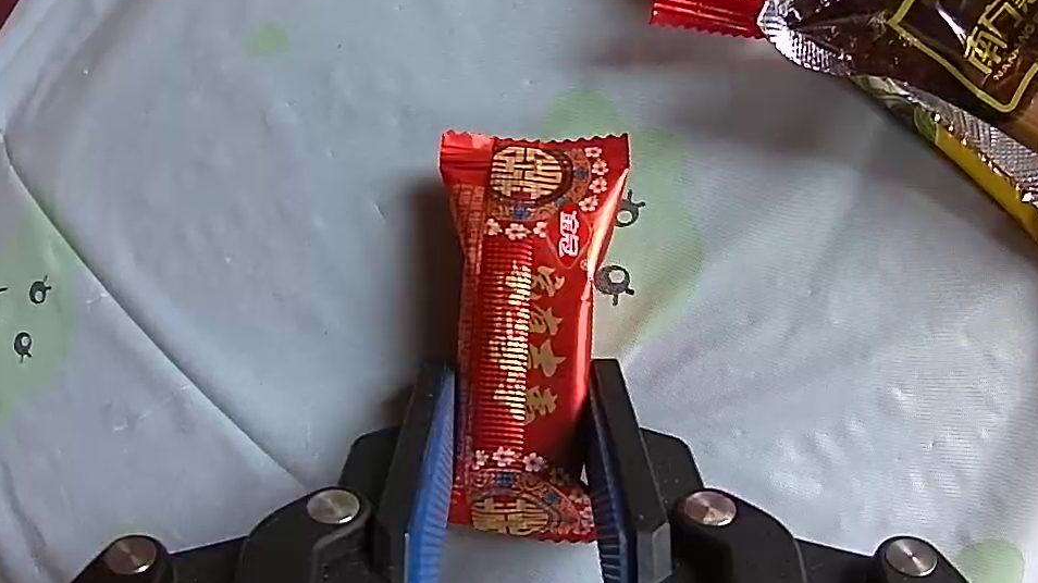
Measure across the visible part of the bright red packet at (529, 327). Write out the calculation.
Actual size ≈ 7.3 cm
Endpoints: (524, 534), (534, 141)
Size in the image = √((534 − 524)² + (534 − 141)²) = 393 px
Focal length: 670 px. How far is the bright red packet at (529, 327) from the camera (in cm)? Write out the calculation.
Depth = focal length × actual size / size in the image = 670 × 7.3 / 393 = 12.4 cm
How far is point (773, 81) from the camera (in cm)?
14.4
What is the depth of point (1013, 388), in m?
0.112
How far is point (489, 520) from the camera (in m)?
0.109
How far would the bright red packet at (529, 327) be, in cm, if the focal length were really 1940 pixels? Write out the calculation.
Depth = focal length × actual size / size in the image = 1940 × 7.3 / 393 = 36.0 cm
